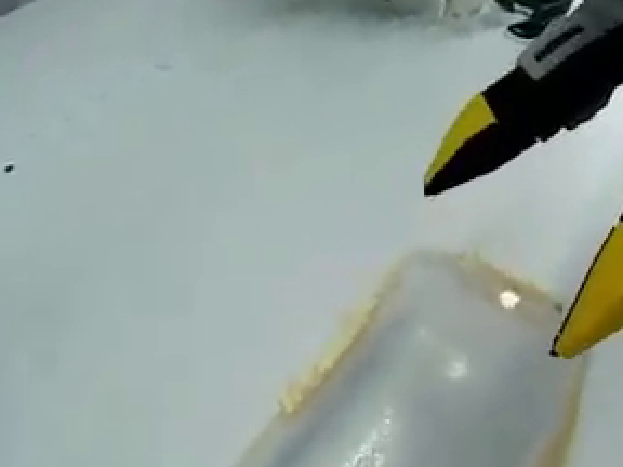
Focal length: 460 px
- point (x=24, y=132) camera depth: 0.42 m.
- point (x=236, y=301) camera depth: 0.29 m.
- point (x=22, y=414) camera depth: 0.23 m.
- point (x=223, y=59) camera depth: 0.51 m.
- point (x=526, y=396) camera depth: 0.24 m.
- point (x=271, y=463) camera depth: 0.22 m.
